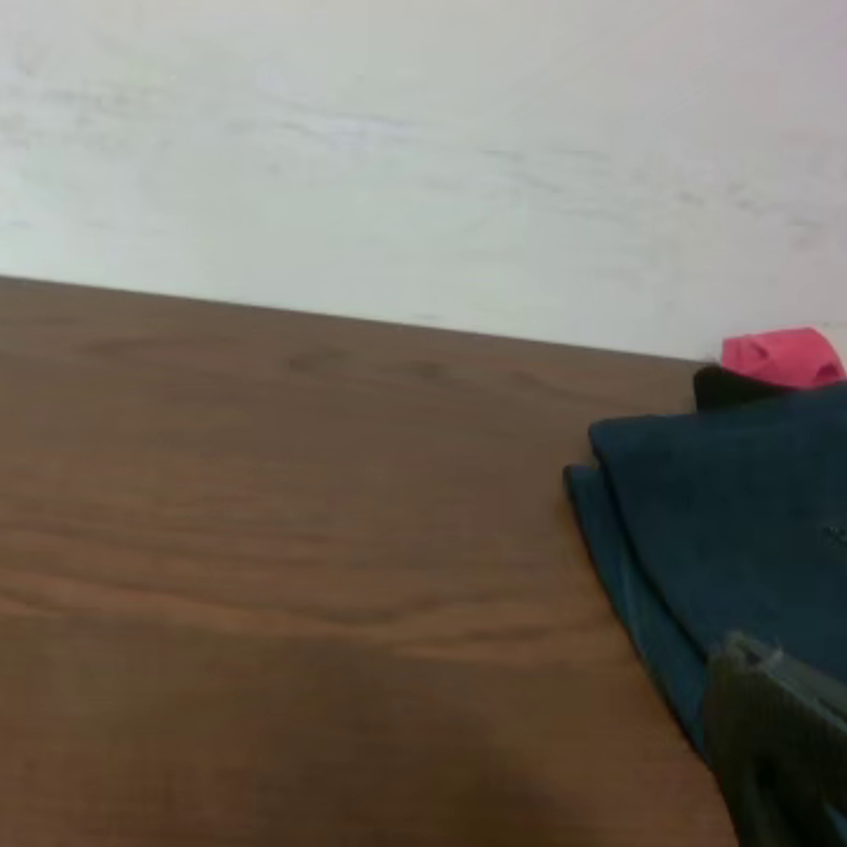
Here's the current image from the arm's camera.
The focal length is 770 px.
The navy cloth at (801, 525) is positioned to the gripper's right.
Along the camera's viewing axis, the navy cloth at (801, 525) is 38cm out.
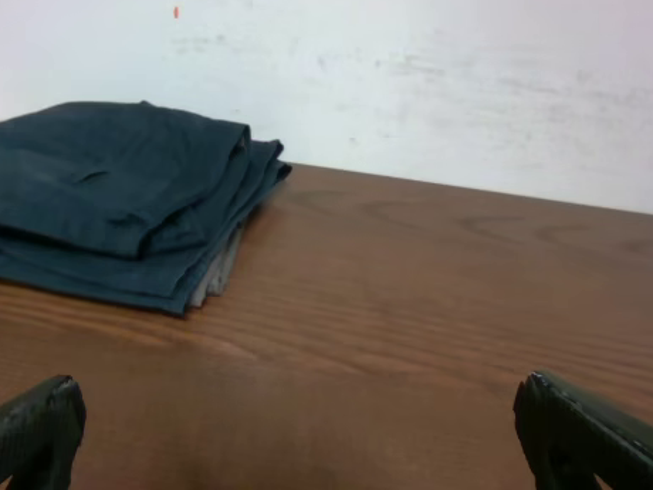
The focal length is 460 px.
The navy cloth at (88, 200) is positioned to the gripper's left.
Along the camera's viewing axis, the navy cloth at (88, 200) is 36cm out.
